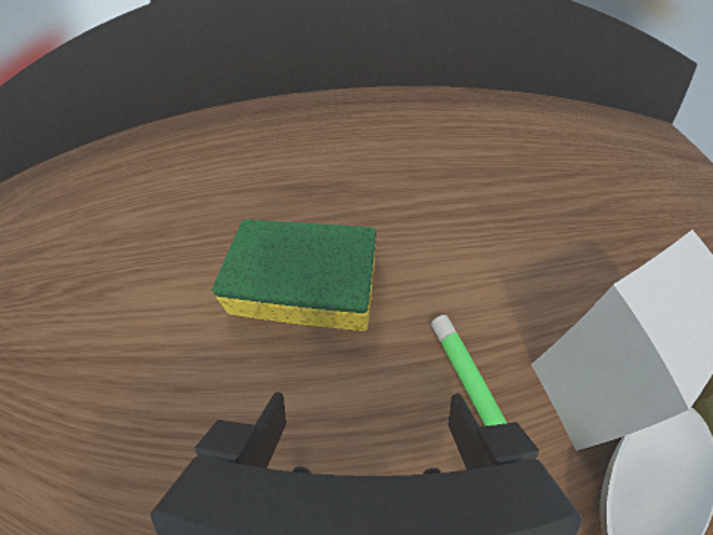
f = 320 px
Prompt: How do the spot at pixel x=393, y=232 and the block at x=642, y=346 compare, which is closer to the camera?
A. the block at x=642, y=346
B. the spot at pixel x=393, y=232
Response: A. the block at x=642, y=346

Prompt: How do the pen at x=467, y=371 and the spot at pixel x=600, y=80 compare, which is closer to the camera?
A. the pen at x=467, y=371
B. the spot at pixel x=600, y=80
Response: A. the pen at x=467, y=371

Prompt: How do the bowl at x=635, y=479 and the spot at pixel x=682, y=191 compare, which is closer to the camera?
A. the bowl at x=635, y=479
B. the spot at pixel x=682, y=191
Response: A. the bowl at x=635, y=479

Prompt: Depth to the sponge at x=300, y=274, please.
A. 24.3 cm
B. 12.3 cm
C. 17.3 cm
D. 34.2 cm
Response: C. 17.3 cm

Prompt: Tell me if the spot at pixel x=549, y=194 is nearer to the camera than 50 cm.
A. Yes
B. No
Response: A. Yes

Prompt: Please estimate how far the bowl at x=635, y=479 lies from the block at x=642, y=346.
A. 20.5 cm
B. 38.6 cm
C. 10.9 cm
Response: C. 10.9 cm

